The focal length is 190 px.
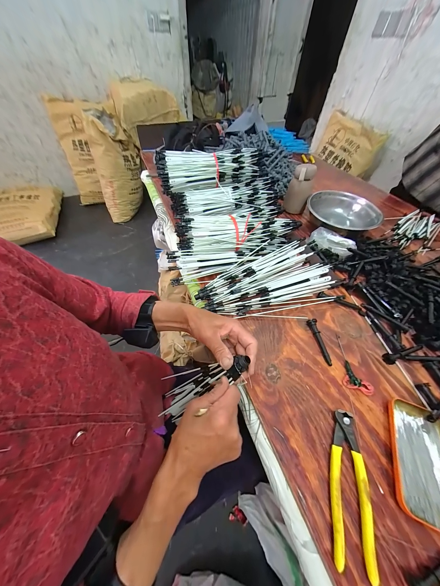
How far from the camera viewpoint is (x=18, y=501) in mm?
137

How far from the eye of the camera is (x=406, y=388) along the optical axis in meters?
0.345

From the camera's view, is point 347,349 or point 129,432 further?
point 347,349

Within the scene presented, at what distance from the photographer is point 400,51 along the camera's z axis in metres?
1.384

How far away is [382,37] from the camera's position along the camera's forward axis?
1427 millimetres

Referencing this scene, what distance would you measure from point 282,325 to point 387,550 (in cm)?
31.3

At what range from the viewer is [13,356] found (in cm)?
15.9

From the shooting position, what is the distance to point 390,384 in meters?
0.350

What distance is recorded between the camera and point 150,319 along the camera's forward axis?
363 mm

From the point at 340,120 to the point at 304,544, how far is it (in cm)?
258.8

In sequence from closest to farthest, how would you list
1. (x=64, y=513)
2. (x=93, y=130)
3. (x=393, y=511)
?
(x=64, y=513) < (x=393, y=511) < (x=93, y=130)

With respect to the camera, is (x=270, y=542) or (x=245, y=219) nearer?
(x=245, y=219)

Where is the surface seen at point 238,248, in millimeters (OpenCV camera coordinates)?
(48, -119, 504)

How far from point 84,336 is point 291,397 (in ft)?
1.087

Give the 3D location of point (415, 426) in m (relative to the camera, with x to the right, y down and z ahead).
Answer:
(0.313, 0.214, 0.305)

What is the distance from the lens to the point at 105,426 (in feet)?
0.689

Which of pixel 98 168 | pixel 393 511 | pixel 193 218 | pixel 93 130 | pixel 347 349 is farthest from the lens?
pixel 98 168

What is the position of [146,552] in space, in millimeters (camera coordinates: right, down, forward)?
(-80, 281, 206)

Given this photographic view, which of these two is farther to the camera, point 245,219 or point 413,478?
point 245,219

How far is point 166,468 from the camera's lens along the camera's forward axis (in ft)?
0.755

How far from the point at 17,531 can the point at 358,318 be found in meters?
0.561

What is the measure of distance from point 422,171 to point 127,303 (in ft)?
3.954

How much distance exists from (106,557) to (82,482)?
12.5 centimetres
